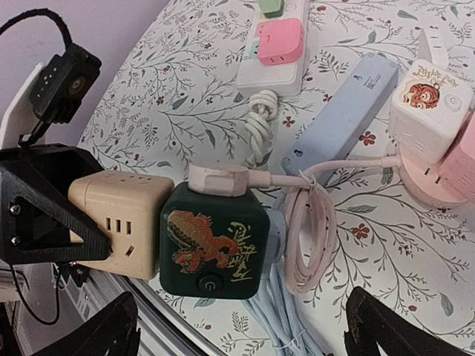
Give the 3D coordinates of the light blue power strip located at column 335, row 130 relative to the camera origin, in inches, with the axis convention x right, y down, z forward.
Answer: (3.7, -1.8, 9.0)
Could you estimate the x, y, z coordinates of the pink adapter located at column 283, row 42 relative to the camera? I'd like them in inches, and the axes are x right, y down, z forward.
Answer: (2.0, -6.1, 10.4)
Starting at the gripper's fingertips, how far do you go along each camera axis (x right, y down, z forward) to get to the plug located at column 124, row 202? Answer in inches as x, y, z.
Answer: (-2.4, -1.5, 1.3)
